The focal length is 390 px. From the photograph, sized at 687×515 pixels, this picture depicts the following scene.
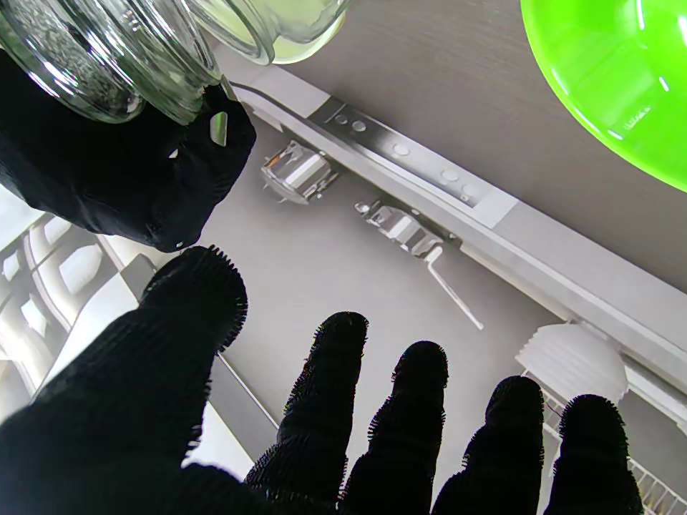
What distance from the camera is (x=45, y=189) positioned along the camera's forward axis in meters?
0.168

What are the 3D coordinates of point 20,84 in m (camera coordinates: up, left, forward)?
(0.067, 0.125, 0.163)

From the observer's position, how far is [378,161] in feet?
2.084

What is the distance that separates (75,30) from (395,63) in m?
0.367

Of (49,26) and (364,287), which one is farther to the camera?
(364,287)

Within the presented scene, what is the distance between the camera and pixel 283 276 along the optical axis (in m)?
0.605

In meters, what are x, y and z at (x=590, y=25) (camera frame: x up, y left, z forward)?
(0.106, -0.114, 0.174)

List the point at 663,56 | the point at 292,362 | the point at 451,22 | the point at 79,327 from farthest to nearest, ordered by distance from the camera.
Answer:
the point at 79,327 > the point at 292,362 > the point at 451,22 > the point at 663,56

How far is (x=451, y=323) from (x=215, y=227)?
440mm

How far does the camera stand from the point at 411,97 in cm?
49.0

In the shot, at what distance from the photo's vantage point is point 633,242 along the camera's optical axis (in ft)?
1.293

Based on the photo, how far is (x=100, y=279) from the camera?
0.717m

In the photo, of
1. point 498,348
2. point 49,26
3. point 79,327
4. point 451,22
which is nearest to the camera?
point 49,26

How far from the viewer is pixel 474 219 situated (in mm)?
532

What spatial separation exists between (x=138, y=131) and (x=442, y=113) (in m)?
0.372

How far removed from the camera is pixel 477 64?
1.093 ft

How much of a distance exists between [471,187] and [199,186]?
463mm

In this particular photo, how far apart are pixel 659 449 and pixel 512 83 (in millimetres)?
381

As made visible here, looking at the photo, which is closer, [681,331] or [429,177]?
[681,331]

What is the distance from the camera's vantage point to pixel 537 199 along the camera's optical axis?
0.478 metres

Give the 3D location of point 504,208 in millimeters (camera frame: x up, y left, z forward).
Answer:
(67, -220, 523)

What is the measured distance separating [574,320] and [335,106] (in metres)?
0.531
